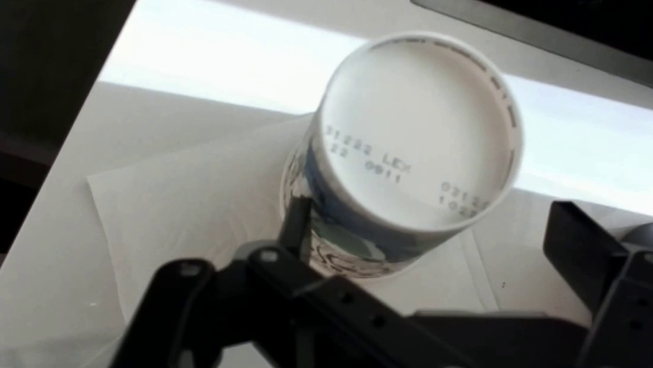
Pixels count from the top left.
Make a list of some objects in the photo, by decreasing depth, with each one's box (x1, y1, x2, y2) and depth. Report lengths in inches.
- white napkin: [88, 117, 496, 320]; 9.2 in
- white paper cup: [281, 32, 523, 278]; 4.9 in

